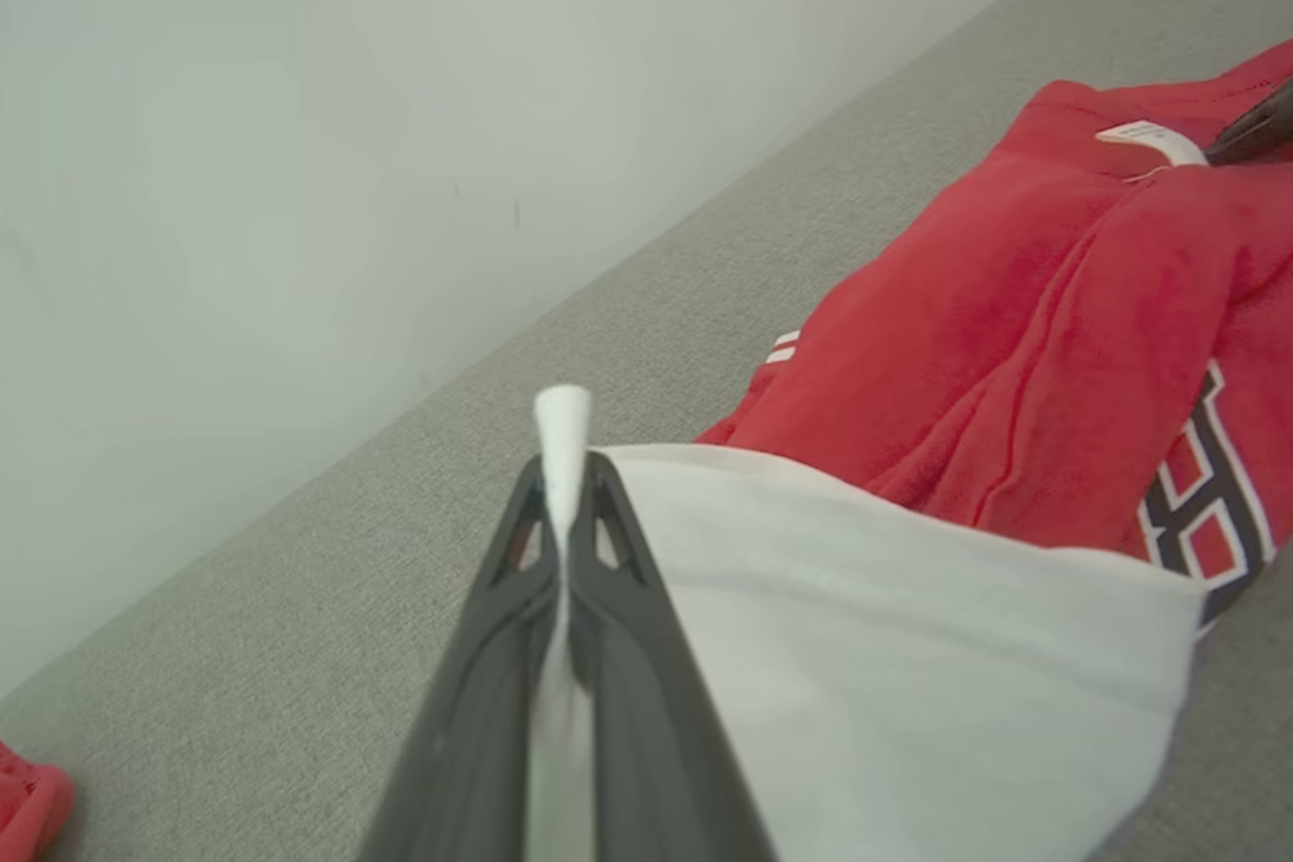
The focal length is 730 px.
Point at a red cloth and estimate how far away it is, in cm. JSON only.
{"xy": [1117, 338], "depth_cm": 17.6}
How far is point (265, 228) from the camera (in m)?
0.45
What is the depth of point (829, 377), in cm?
20.0
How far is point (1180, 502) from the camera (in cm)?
16.0
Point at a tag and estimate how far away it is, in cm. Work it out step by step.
Position in the image: (1144, 133)
Edges: (1115, 127), (1205, 159)
Span in the image = sqrt((1205 - 1115)**2 + (159 - 127)**2) = 96 px
Physical span ~ 3.0 cm
Depth = focal length * physical span / span in the image = 730 * 3.0 / 96 = 22.8 cm
